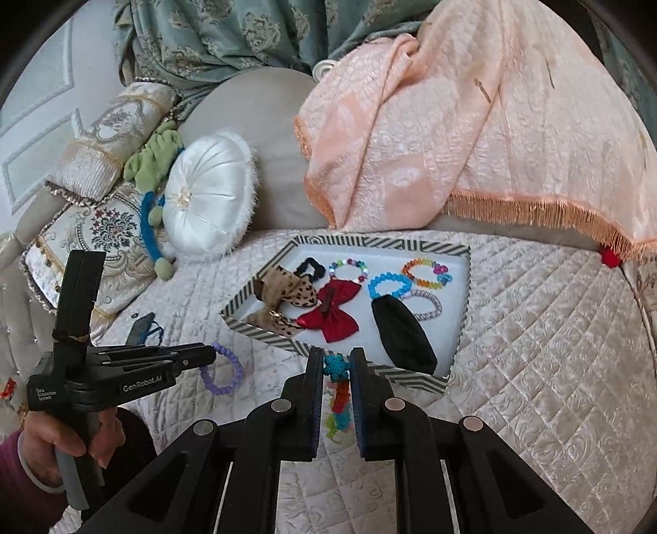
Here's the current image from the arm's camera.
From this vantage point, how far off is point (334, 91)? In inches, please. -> ~16.9 inches
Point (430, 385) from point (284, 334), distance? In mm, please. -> ~202 millimetres
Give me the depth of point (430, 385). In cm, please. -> ~21.8 centimetres
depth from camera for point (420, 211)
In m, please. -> ~0.435 metres
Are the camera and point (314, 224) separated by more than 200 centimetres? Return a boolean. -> False
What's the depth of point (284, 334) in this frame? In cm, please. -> ~34.0 centimetres
